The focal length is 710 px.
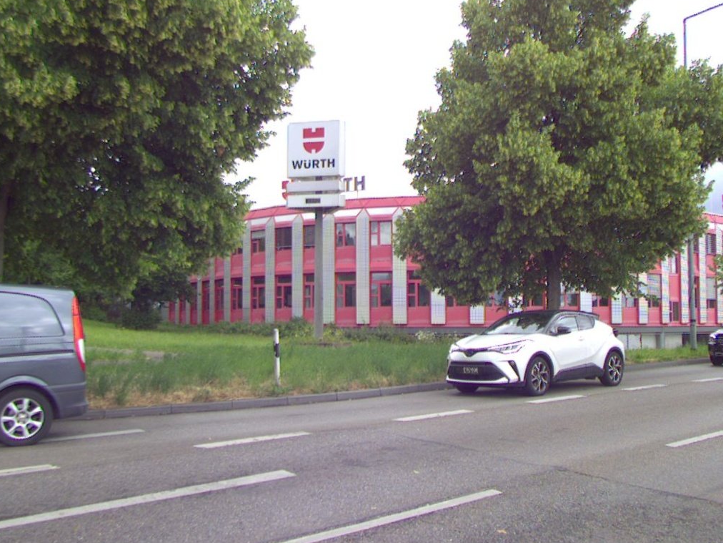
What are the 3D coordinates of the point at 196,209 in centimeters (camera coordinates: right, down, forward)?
(-279, -101, 1196)

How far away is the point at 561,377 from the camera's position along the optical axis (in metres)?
13.1

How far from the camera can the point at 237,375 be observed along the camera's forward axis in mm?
13553

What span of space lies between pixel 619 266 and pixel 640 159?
4914 mm

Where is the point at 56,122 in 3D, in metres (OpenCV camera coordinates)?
(-4.00, -1.88, 9.32)

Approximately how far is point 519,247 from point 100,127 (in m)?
13.1

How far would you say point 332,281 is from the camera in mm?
41008

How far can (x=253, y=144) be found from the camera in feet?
40.9

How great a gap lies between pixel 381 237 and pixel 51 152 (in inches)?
1211

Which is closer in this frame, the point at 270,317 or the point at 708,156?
the point at 708,156

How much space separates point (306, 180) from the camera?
89.2 feet

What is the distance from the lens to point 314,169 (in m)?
27.2

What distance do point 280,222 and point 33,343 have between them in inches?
1387

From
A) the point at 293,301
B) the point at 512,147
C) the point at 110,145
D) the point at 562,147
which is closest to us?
the point at 110,145

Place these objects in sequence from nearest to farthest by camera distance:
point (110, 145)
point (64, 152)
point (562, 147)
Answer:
point (64, 152)
point (110, 145)
point (562, 147)

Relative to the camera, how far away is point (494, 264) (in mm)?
18661

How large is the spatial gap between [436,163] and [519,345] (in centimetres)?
1018

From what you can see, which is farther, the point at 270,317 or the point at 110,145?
the point at 270,317

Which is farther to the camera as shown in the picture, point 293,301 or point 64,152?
point 293,301

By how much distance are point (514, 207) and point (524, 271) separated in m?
2.59

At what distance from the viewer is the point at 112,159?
12.9 meters

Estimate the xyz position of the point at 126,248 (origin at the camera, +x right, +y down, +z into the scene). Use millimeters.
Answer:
(-4823, -452, 14451)

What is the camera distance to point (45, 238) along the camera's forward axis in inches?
572
